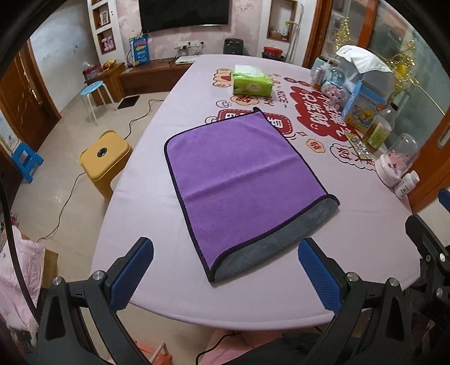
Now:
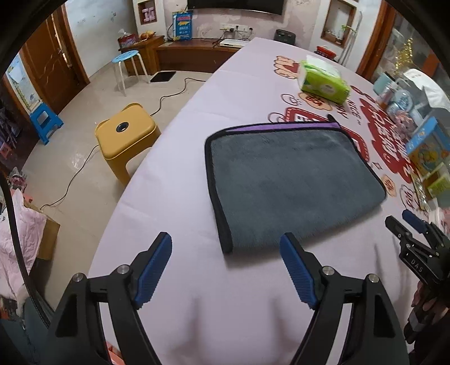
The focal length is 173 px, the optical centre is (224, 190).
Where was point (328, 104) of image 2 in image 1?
[256, 99]
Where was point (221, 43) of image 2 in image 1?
[176, 62]
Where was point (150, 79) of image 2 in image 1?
[117, 107]
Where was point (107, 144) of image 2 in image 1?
[92, 168]
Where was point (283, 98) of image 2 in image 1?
[218, 104]
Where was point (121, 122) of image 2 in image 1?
[100, 148]
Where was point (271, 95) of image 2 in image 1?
[208, 104]
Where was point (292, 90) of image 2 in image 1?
[226, 96]
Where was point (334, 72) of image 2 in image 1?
[259, 72]
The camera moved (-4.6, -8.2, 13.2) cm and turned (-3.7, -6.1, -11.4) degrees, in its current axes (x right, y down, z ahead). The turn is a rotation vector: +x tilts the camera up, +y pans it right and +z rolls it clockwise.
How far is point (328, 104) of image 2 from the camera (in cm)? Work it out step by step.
In image 1: (256, 99)
Lens distortion: too large to triangulate
Estimated depth ≈ 34.2 cm
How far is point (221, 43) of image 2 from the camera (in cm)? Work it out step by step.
In image 1: (176, 62)
Lens distortion: too large to triangulate
Estimated depth ≈ 137.6 cm
